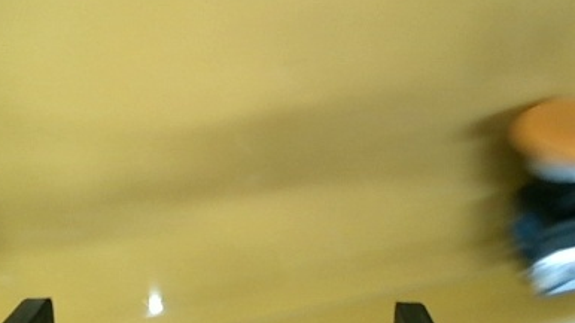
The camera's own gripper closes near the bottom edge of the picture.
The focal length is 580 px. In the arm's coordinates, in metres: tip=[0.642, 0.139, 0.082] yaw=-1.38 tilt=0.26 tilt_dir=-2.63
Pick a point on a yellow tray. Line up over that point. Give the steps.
Yellow tray: at (163, 42)
Going straight down, the gripper lands at: (223, 177)
Offset right in the image ≈ -0.020 m
Offset up in the image ≈ 0.059 m
Image right, in the arm's axes = (cos(yaw), sin(yaw)) = (cos(-1.38), sin(-1.38)) = (0.190, -0.982)
Image up, in the arm's axes = (-sin(yaw), cos(yaw)) = (0.982, 0.190)
Move = offset right * image right + offset up * image up = -0.020 * (0.190, -0.982) + 0.059 * (0.982, 0.190) = (0.054, 0.031) m
Target = tip + move = (0.642, 0.139) + (0.054, 0.031) = (0.696, 0.170) m
Length of the move = sqrt(0.054^2 + 0.031^2) = 0.062 m
Lined up to begin with (within 0.02 m)? 0.062 >= 0.02, so no
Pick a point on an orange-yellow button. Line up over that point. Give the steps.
Orange-yellow button: at (571, 183)
Going straight down, the gripper lands at: (223, 177)
Offset right in the image ≈ 0.138 m
Offset up in the image ≈ 0.002 m
Image right, in the arm's axes = (cos(yaw), sin(yaw)) = (cos(-1.38), sin(-1.38)) = (0.190, -0.982)
Image up, in the arm's axes = (-sin(yaw), cos(yaw)) = (0.982, 0.190)
Move = offset right * image right + offset up * image up = 0.138 * (0.190, -0.982) + 0.002 * (0.982, 0.190) = (0.028, -0.135) m
Target = tip + move = (0.642, 0.139) + (0.028, -0.135) = (0.670, 0.004) m
Length of the move = sqrt(0.028^2 + (-0.135)^2) = 0.138 m
Lined up to begin with (within 0.02 m)? 0.138 >= 0.02, so no
